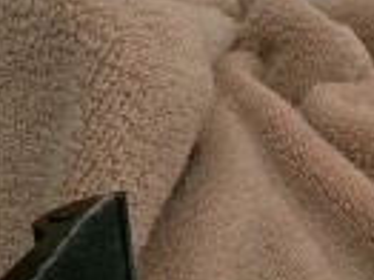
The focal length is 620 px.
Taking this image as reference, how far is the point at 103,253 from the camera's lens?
0.093 m

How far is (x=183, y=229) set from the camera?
0.167m

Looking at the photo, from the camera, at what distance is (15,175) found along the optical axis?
0.159 metres

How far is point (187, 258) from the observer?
0.163 meters

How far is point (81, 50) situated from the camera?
145mm

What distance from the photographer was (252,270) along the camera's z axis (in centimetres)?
16.2

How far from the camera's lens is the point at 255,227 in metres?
0.167

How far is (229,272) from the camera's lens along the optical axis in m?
0.161

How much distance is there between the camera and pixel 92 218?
90mm
